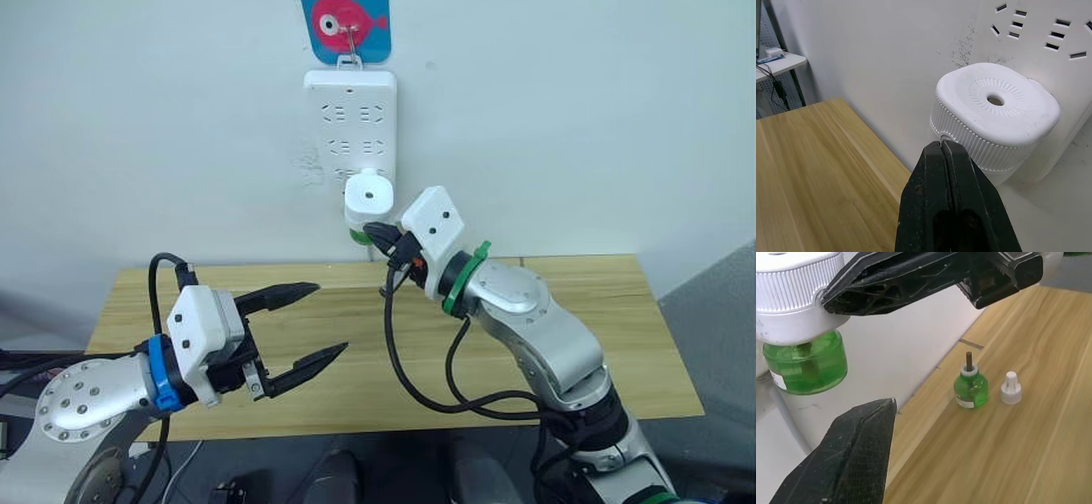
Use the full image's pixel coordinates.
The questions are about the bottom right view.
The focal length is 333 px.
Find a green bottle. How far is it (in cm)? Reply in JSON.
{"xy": [806, 366], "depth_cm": 18.2}
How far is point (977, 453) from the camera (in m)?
0.36
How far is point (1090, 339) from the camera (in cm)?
50.6
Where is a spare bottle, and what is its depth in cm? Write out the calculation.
Pixel: (970, 385)
Edge pixels: (971, 351), (971, 408)
Span in pixels = 408 - 351 = 57 px
Physical span ~ 7.1 cm
Depth = focal length * physical span / span in pixels = 333 * 7.1 / 57 = 41.5 cm
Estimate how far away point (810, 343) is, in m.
0.17
